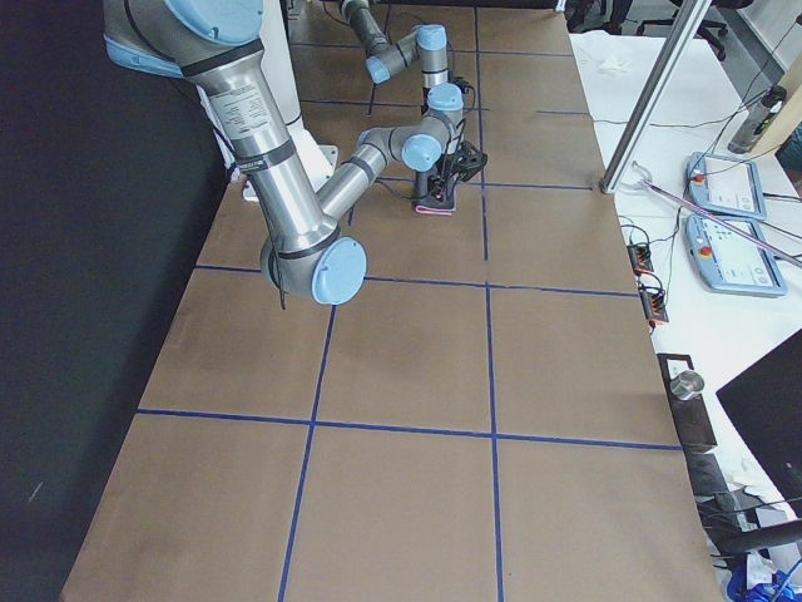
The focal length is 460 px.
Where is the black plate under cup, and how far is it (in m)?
(692, 419), 1.064 m
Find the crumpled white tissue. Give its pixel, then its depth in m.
(610, 67), 2.036 m
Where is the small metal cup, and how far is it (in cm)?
(686, 385), 108.0 cm
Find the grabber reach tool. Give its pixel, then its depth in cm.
(643, 177), 162.6 cm
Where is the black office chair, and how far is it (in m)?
(703, 29), 1.011 m
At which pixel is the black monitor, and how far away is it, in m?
(765, 399), 0.878 m
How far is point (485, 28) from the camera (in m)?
2.048
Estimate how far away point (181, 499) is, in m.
0.931
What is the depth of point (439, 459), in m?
0.979
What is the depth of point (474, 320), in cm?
117.6
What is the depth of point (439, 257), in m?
1.291
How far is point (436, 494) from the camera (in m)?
0.936
